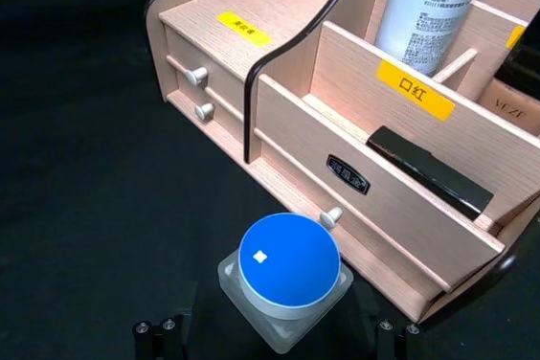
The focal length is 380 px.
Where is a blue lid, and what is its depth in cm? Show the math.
Position in the image: (288, 254)
Opposite edges: (238, 260), (339, 260)
Size in the image = 339 - 238 = 101 px
Actual size ~ 5.2 cm
Distance from the camera = focal length * actual size / size in the image = 380 * 5.2 / 101 = 19.6 cm
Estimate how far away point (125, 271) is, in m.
0.25
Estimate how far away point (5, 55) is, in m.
0.38
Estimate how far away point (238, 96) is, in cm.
26.4
